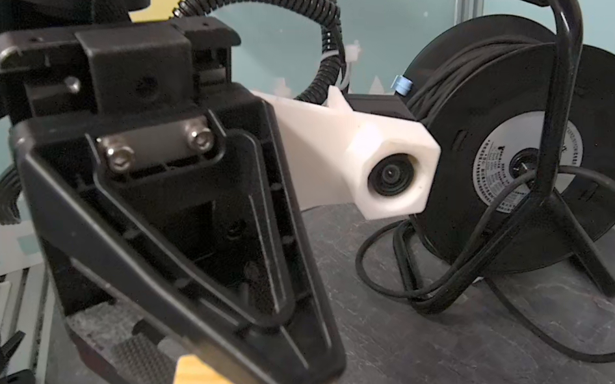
Please estimate how far the point at (141, 364) lies from the point at (508, 219). Use millimetres. Number only.
Answer: 373
What depth does the camera see the point at (425, 171) at in millimetres? Number only.
Answer: 174
Next: the point at (162, 69) or the point at (546, 193), which is closer to the camera?
Answer: point at (162, 69)
Which is nearer to the camera, would you say: the point at (508, 219) or the point at (141, 364)?
Answer: point at (141, 364)
the point at (518, 19) or the point at (171, 210) nearer to camera
Answer: point at (171, 210)
Next, the distance between the point at (425, 171) and the point at (162, 69). Use millimetres. Number only.
Answer: 105
How far from the point at (546, 193) is the point at (518, 19) in millimetres? Number only.
Answer: 196
